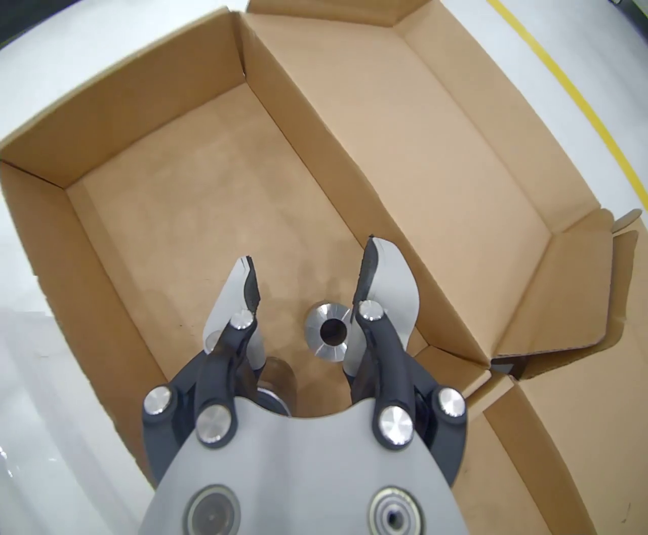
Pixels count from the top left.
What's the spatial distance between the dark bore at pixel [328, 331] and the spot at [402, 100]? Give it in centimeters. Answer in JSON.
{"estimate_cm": 21.4}

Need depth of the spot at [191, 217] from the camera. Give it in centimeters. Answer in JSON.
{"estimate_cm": 21.4}

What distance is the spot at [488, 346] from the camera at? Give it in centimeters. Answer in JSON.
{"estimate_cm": 14.5}

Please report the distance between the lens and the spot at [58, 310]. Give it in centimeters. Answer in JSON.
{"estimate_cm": 14.1}

